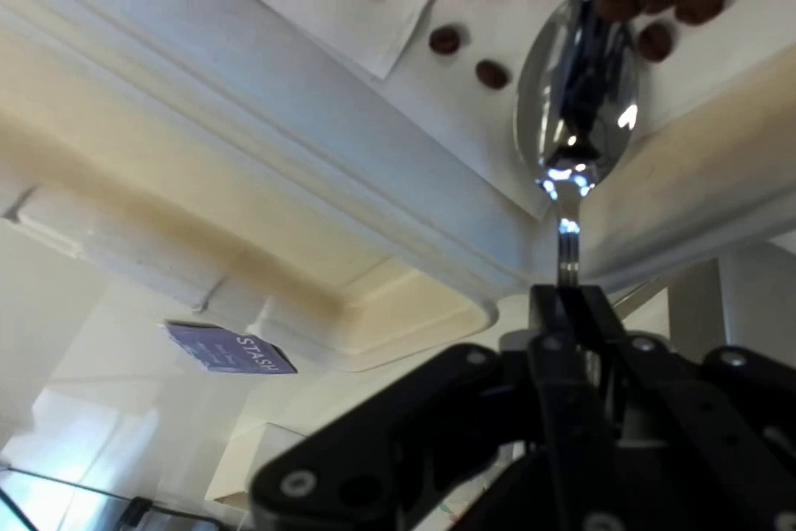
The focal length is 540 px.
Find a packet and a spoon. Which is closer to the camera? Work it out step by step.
Packet: at (230, 349), depth ≈ 38.8 cm
Spoon: at (576, 110), depth ≈ 15.4 cm
Depths: 15.4 < 38.8
Answer: spoon
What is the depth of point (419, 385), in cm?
11.0
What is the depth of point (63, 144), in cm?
24.5
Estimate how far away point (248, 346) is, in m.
0.38
